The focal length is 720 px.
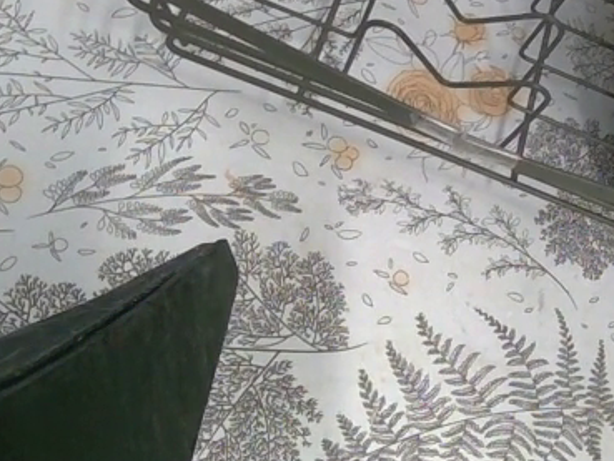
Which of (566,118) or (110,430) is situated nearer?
(110,430)

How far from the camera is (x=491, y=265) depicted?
0.35 metres

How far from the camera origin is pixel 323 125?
35.5 centimetres

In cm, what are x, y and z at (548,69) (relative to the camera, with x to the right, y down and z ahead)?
(13.5, -9.0, 38.0)

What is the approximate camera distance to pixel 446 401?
329 millimetres

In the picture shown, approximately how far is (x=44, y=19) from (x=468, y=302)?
23.8 cm

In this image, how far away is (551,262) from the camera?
353 mm

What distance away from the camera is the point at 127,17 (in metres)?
0.36

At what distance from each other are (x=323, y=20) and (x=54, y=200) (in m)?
0.15

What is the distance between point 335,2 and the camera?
0.35 metres

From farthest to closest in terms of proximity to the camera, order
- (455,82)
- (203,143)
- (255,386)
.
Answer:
(455,82) > (203,143) > (255,386)

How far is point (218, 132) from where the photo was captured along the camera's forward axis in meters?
0.35

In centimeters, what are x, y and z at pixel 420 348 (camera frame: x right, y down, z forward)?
(5.3, 5.5, 33.3)

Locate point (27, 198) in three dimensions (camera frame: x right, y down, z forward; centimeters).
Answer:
(-11.6, -1.4, 32.9)

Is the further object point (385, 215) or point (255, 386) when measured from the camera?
point (385, 215)

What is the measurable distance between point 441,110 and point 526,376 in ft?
0.46

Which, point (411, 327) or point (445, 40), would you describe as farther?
point (445, 40)

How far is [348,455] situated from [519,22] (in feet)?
0.81

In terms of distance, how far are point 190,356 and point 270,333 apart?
7.71 inches

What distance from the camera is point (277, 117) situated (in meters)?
0.35

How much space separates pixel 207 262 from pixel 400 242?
0.704 feet

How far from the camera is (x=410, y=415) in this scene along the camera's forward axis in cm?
32.5

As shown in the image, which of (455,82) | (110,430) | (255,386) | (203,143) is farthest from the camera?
(455,82)
